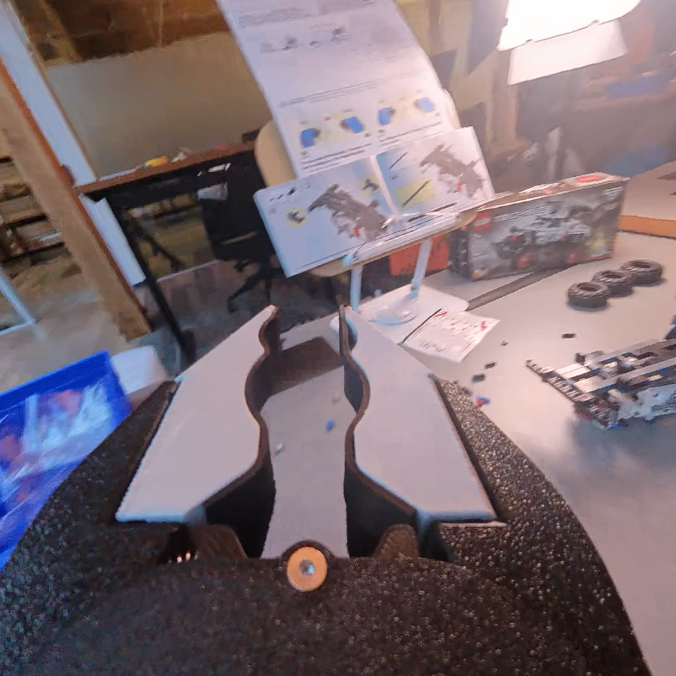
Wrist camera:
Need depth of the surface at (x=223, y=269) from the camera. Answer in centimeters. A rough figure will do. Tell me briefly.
The surface at (x=223, y=269) has a depth from the camera of 354 cm.
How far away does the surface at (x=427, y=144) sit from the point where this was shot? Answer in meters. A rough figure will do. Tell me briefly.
The depth of the surface at (x=427, y=144) is 0.58 m.
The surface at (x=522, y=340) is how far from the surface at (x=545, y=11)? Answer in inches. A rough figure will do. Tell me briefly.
The 3D distance between the surface at (x=545, y=11) and the surface at (x=522, y=340) comes to 22 in.
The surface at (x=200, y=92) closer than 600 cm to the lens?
yes
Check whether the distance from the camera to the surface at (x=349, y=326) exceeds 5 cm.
yes
